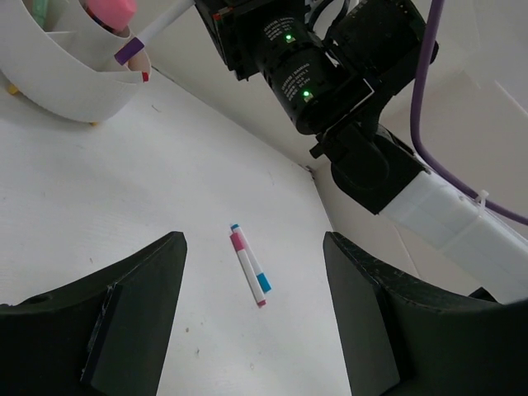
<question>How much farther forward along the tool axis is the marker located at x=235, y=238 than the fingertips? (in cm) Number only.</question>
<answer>20.3</answer>
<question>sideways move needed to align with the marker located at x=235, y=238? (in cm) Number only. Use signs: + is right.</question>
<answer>-4.3</answer>
